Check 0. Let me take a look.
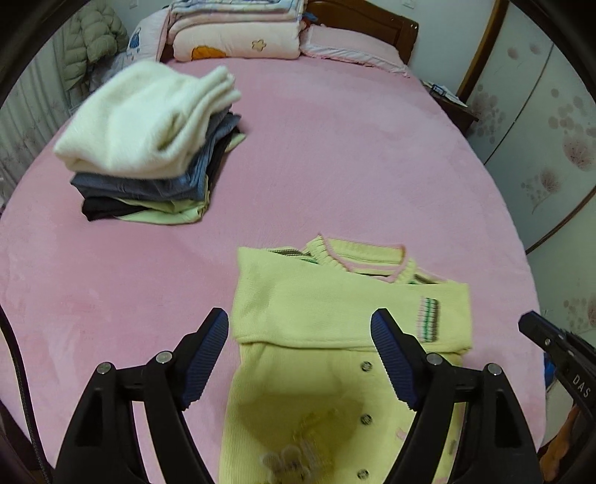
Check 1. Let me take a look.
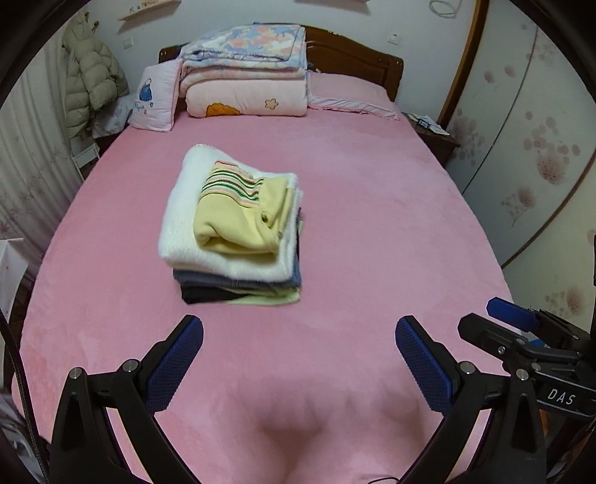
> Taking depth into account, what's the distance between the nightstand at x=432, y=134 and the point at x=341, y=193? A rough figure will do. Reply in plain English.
Measured point to point, the nightstand at x=432, y=134 and the point at x=341, y=193 are 124 cm apart.
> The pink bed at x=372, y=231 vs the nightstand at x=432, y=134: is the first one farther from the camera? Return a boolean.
false
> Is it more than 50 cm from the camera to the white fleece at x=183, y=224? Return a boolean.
false
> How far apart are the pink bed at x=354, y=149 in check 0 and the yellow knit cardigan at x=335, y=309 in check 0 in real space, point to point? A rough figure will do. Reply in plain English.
Taking depth into account, the pink bed at x=354, y=149 in check 0 and the yellow knit cardigan at x=335, y=309 in check 0 are 35 cm apart.
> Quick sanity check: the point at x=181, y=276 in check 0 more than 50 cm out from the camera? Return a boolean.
false
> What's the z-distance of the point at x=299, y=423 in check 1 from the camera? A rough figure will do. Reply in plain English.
The distance between the lens and the point at x=299, y=423 in check 1 is 34 cm.
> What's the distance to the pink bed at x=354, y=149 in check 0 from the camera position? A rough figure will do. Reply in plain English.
The estimated depth of the pink bed at x=354, y=149 in check 0 from the camera is 45 cm.
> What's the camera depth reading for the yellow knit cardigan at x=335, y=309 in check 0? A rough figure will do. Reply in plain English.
The yellow knit cardigan at x=335, y=309 in check 0 has a depth from the camera of 27 cm.
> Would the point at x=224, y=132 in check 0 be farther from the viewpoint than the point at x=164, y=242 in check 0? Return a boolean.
true
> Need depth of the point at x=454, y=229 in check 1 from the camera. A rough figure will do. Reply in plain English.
The point at x=454, y=229 in check 1 lies at roughly 69 cm from the camera.
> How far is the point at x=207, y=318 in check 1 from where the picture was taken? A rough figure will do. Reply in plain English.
Looking through the camera, the point at x=207, y=318 in check 1 is about 45 cm away.
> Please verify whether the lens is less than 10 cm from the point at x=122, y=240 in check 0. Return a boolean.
false
